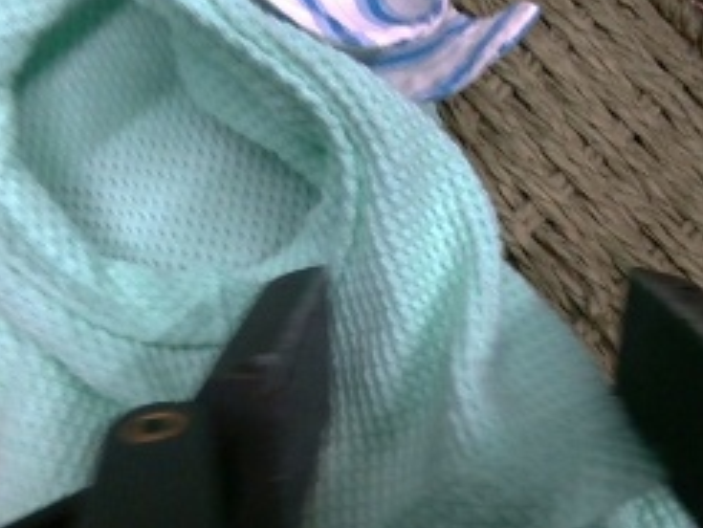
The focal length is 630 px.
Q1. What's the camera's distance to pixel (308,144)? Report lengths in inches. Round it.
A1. Close to 4 inches.

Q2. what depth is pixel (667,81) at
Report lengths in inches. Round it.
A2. That's 5 inches.

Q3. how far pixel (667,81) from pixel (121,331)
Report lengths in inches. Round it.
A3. Approximately 5 inches.

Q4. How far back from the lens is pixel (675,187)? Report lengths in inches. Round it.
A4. Around 5 inches.

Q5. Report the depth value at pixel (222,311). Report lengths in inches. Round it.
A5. The camera is 4 inches from pixel (222,311).

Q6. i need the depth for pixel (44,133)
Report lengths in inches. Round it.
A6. I'd estimate 4 inches.

